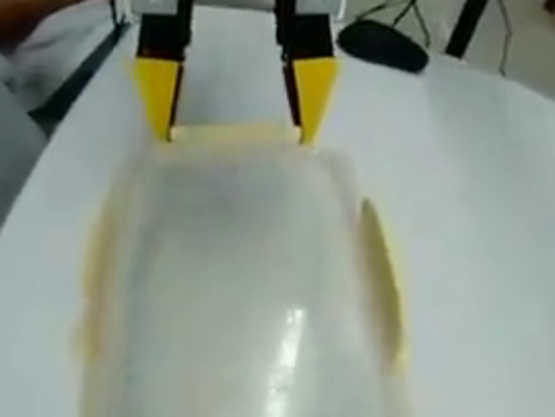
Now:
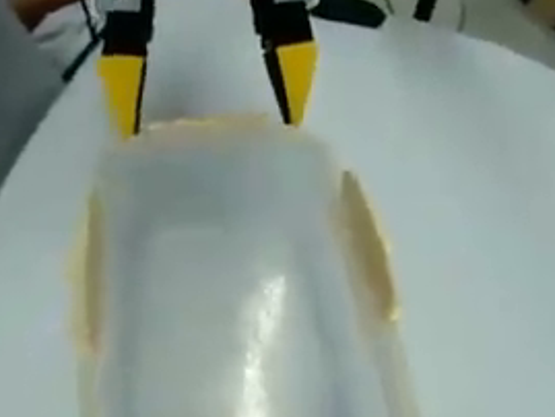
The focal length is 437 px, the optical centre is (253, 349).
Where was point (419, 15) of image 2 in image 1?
[453, 48]
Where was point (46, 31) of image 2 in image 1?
[39, 40]
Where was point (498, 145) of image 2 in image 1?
[545, 257]
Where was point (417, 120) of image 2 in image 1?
[462, 225]
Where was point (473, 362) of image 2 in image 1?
out of view
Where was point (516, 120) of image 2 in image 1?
out of view
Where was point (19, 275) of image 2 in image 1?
out of view
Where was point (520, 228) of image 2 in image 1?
out of view
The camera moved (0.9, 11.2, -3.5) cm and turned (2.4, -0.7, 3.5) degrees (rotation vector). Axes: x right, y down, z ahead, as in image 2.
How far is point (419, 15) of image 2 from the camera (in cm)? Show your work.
Match in image 1: (453, 48)
Lens distortion: too large to triangulate
Estimated depth ≈ 62.2 cm
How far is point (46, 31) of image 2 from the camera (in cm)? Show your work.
Match in image 1: (39, 40)
Lens distortion: too large to triangulate
Estimated depth ≈ 56.2 cm
